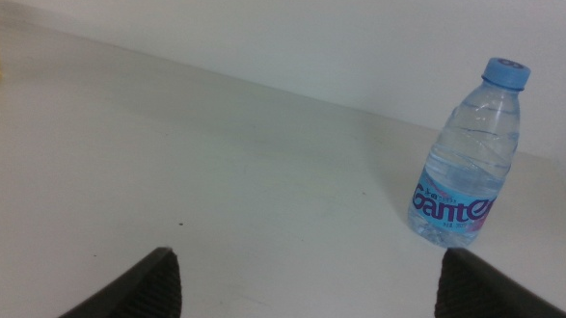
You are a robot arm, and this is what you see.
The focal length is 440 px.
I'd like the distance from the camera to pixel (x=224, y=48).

Approx. 26.0 in.

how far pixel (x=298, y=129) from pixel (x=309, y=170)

Approx. 3.7 in.

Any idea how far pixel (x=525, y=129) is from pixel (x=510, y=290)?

Approx. 22.5 in.

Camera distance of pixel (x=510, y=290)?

Approx. 3.5 in.

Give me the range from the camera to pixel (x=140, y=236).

Approx. 13.9 in.

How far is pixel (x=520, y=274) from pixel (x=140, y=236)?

Approx. 12.9 in.

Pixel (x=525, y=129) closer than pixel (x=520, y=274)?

No.

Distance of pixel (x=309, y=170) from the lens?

Approx. 18.7 in.

